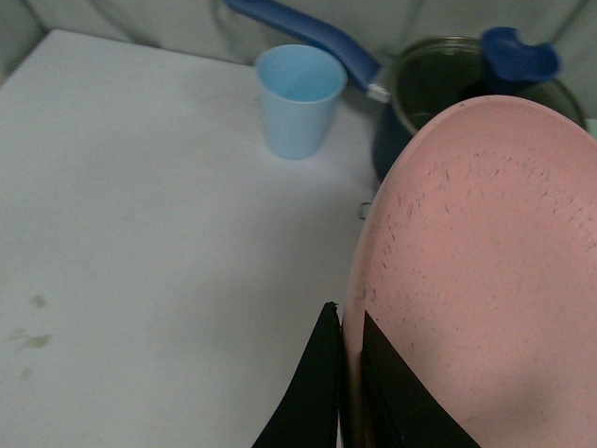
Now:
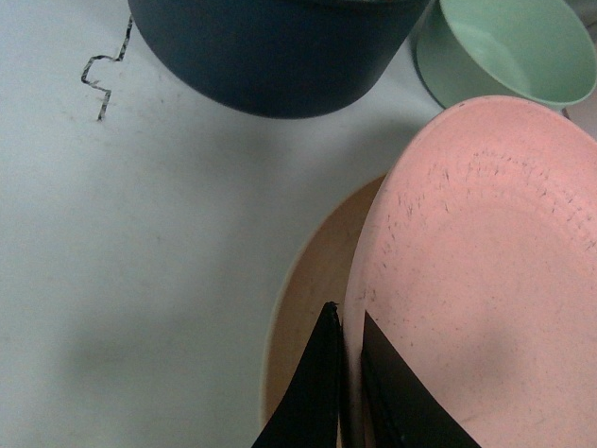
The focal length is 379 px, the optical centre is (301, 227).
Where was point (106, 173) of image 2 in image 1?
hidden
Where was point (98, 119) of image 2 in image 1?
hidden
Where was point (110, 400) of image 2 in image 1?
hidden
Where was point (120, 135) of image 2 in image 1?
hidden
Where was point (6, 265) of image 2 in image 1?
hidden
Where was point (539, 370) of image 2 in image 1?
out of view
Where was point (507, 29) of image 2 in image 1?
out of view
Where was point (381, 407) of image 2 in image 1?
on the gripper
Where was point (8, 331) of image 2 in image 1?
hidden
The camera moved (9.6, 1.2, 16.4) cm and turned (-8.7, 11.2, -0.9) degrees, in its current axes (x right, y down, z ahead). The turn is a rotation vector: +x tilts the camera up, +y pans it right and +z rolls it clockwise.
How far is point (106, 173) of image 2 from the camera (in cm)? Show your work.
Same point in image 1: hidden, so can't triangulate
Estimated depth ~ 17.0 cm
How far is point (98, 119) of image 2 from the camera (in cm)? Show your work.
Same point in image 1: hidden, so can't triangulate
Estimated depth ~ 18.0 cm
